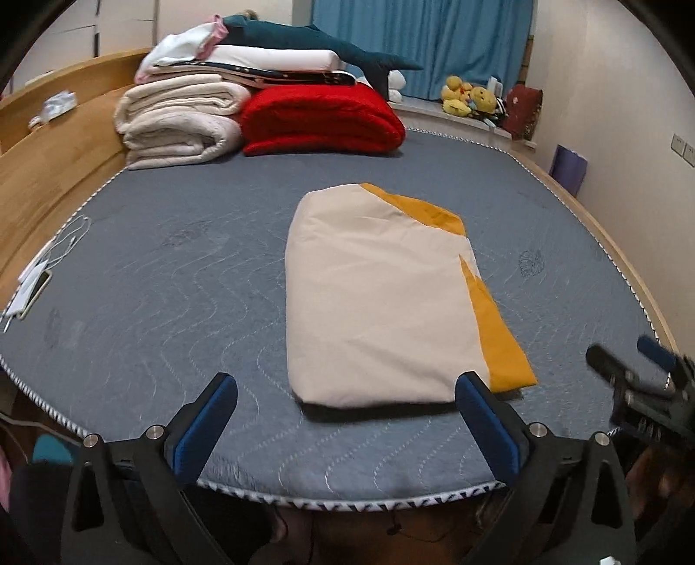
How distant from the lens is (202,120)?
0.524 meters

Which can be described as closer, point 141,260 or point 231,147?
point 141,260

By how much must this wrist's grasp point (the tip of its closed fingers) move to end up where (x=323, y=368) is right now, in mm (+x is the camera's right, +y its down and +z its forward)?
(-19, 29, 95)

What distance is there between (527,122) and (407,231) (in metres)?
1.459

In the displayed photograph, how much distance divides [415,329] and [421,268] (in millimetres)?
87

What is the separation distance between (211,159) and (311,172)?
328 mm

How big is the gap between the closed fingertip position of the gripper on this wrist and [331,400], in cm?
9.6

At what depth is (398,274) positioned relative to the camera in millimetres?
293

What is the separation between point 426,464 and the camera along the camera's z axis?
20.0cm

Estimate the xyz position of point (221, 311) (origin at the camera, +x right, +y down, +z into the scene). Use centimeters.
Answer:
(-14.5, 2.0, 28.9)

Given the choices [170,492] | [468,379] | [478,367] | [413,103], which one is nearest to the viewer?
[170,492]

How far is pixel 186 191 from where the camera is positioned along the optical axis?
488 millimetres

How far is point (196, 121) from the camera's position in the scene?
0.519m

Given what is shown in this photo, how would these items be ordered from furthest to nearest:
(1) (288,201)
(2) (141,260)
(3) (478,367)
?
(1) (288,201), (2) (141,260), (3) (478,367)

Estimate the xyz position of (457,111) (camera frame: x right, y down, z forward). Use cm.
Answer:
(56.5, -92.6, 103.0)

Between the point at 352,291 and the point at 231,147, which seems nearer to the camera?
the point at 352,291

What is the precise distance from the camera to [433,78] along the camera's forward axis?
1176 millimetres

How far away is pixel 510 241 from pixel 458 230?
193 millimetres

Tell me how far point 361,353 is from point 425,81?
1.742 meters

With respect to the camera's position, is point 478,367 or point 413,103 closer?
point 478,367

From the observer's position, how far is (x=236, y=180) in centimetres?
52.8

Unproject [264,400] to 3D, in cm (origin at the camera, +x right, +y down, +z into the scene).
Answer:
(-7.6, 9.9, 22.9)

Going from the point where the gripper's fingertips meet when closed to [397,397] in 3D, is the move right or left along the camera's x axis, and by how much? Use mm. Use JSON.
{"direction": "right", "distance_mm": 45}

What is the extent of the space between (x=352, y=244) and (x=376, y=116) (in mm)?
509

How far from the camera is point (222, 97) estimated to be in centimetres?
53.8

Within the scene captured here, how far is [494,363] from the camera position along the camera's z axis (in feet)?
0.769

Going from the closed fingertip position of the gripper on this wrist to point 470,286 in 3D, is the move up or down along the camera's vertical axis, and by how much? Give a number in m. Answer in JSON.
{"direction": "up", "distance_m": 0.045}
